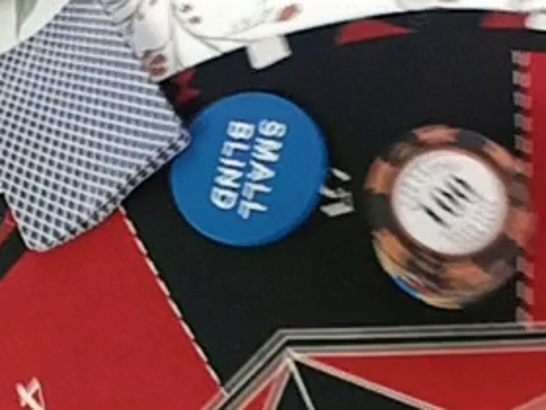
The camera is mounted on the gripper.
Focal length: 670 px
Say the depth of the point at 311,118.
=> That's 20.6 cm.
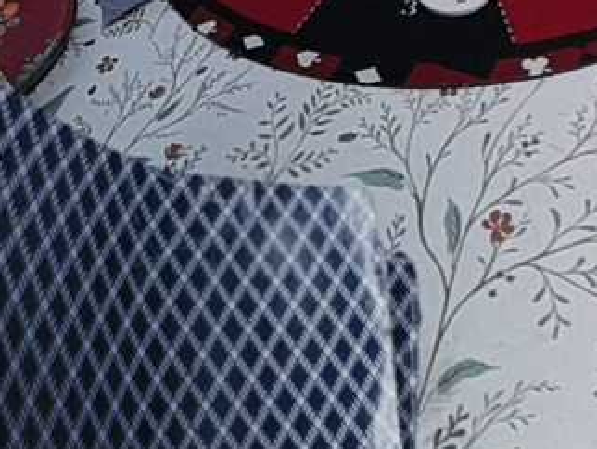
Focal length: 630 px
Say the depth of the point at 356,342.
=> That's 7.7 cm.
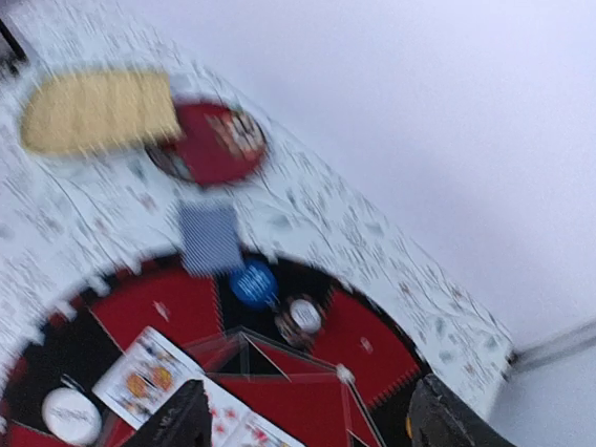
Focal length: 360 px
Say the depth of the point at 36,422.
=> That's 22.3 cm.
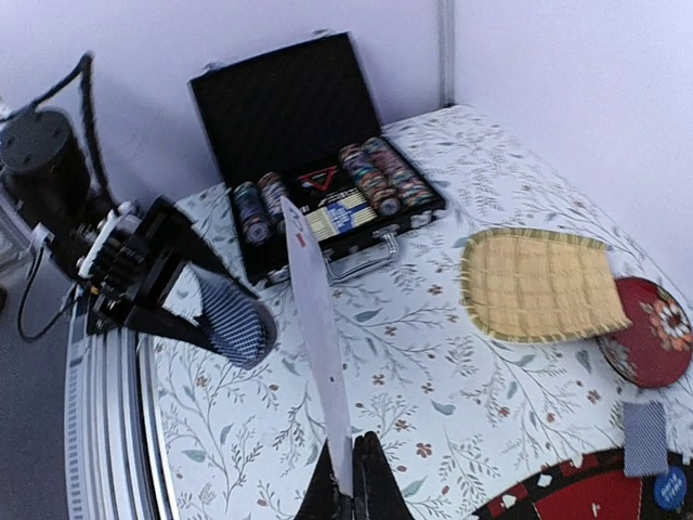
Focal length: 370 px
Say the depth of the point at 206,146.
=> That's 67.4 cm.
